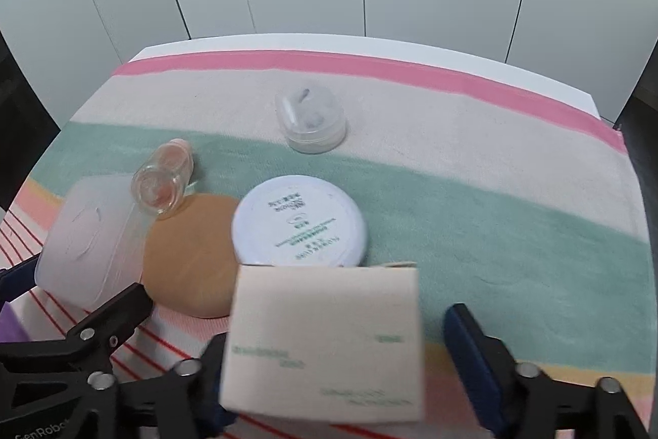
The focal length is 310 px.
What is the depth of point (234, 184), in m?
0.168
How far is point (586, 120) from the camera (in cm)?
18.8
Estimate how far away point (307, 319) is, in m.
0.081
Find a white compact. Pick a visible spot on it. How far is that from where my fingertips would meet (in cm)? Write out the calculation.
Where the fingertips would meet: pixel (355, 311), depth ~ 12.9 cm
White compact: pixel (292, 220), depth ~ 12.6 cm
Ahead = object depth - fingertip depth = 12.6 - 12.9 = -0.3 cm
Right of the fingertips ~ -2.6 cm
Down from the fingertips ~ -3.8 cm
Distance = sqrt(ahead**2 + right**2 + down**2) = sqrt((-0.3)**2 + (-2.6)**2 + (-3.8)**2) = 4.6 cm
